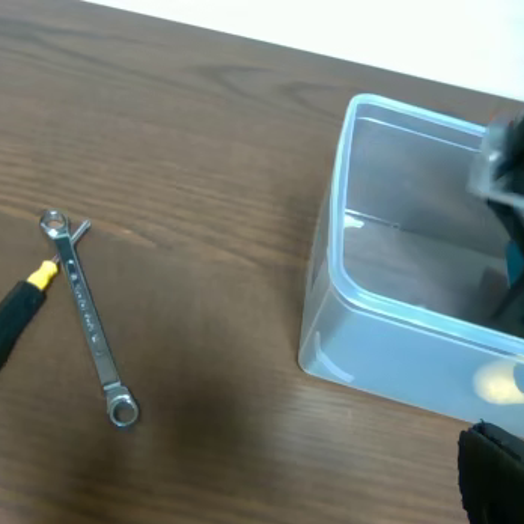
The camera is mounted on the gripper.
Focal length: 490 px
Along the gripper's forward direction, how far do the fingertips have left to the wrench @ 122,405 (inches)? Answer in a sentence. For the fingertips to be even with the wrench @ 122,405, the arm must advance 5.6 in.
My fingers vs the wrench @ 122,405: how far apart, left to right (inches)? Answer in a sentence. The lateral move that lines the hand up with the wrench @ 122,405 is 2.3 in left.
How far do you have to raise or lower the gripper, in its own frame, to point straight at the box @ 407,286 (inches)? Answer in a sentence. The TCP, moving up or down in the tool frame to center on the box @ 407,286, needs to go 4.0 in down.
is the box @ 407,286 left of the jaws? no
